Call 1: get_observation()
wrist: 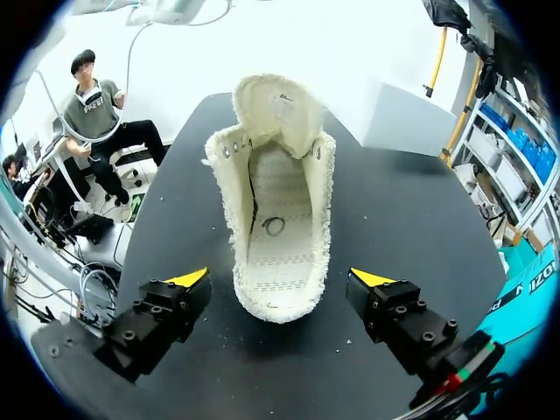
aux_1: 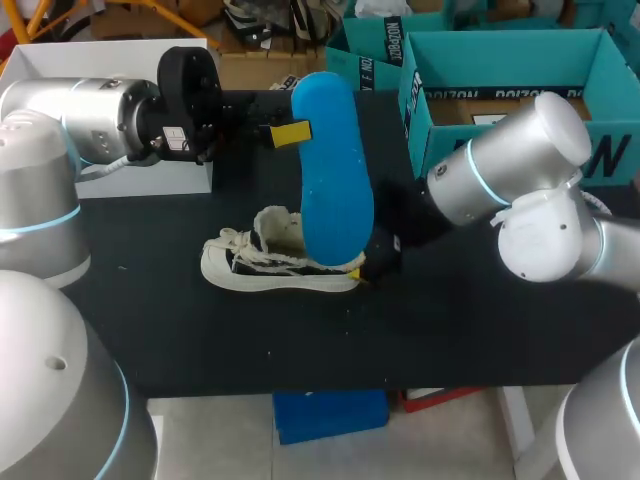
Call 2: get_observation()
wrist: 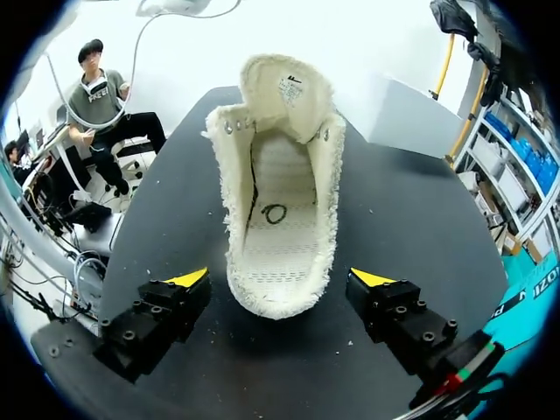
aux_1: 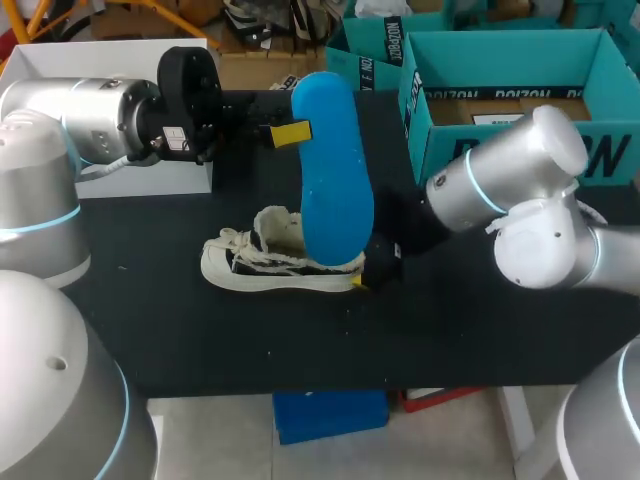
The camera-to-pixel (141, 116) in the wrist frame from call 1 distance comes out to 1168mm.
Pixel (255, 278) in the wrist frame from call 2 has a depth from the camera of 134mm.
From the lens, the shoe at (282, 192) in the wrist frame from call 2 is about 196mm away.
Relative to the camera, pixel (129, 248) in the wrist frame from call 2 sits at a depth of 142mm.
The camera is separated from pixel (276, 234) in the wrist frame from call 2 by 162mm.
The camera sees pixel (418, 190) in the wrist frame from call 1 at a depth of 262mm.
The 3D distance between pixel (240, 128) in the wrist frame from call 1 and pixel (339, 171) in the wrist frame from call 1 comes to 171mm.
